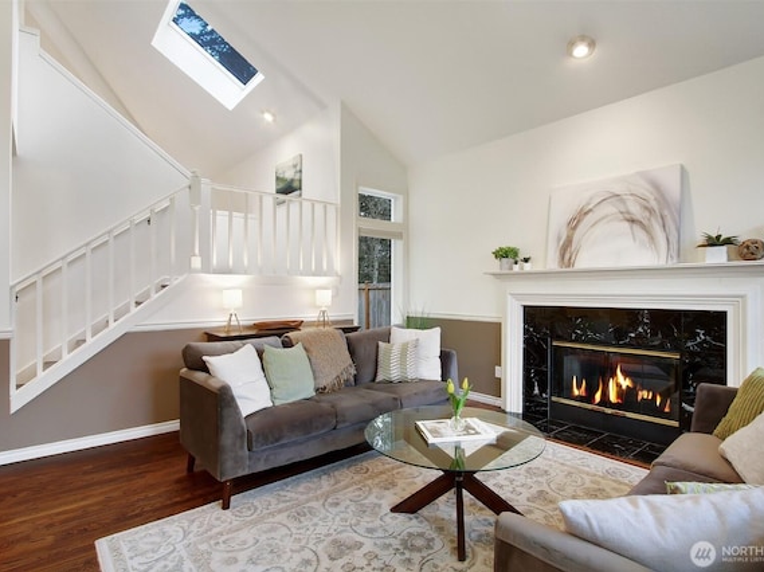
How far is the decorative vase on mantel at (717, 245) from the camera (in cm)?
304.7
